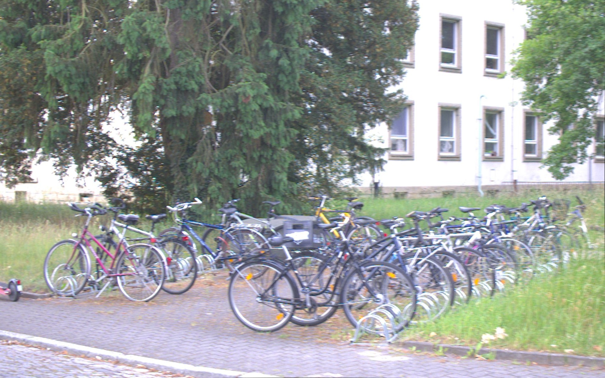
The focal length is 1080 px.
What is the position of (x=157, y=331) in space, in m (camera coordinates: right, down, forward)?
(-1.44, 1.46, 10.82)

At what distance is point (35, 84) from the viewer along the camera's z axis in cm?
1882

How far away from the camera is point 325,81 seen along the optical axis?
2151cm

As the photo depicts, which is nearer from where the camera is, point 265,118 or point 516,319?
point 516,319

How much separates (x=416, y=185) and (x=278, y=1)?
72.0 ft

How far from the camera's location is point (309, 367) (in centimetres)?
906

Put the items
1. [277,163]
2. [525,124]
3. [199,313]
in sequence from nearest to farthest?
1. [199,313]
2. [277,163]
3. [525,124]

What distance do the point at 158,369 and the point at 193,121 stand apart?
9886 mm

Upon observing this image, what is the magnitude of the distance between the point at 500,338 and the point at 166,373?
113 inches

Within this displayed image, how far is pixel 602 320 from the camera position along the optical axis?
9.28 m

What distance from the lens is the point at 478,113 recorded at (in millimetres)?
43643

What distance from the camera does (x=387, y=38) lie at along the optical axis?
901 inches

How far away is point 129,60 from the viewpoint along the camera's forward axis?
1855 cm

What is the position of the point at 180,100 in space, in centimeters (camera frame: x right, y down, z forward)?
(-204, -144, 1831)

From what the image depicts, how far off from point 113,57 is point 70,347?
9.26 meters

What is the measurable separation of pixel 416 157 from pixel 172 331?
3057cm

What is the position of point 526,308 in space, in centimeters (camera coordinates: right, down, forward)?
(207, 112, 992)

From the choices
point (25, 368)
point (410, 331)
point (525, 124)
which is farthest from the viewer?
point (525, 124)

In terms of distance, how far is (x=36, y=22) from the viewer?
22.4 meters

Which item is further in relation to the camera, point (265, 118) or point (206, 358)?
point (265, 118)

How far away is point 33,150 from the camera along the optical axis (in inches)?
832

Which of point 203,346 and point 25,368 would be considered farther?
point 203,346

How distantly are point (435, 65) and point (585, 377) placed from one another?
33.9 meters
